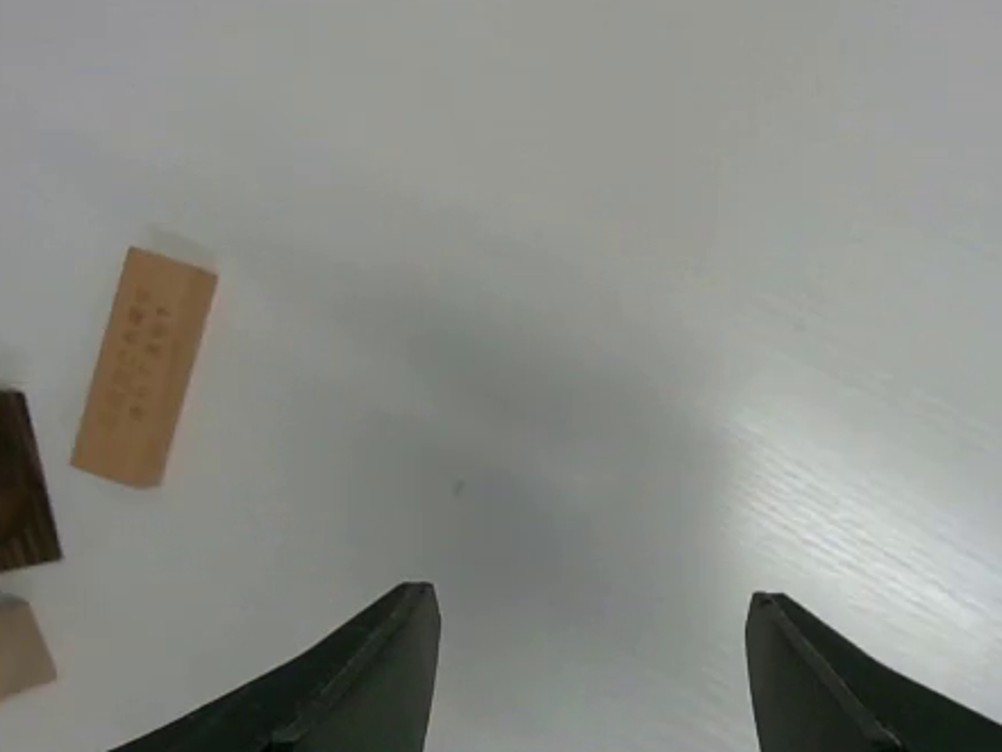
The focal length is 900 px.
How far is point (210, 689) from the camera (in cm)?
30.1
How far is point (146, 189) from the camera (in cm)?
29.3
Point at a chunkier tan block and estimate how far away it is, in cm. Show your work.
Position in the image: (162, 303)
Opposite edges: (112, 480), (174, 259)
Apparent size = sqrt((174 - 112)**2 + (480 - 259)**2) = 230 px
Physical size ~ 7.4 cm
Depth = focal length * physical size / apparent size = 900 * 7.4 / 230 = 29.0 cm
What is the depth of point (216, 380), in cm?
29.5
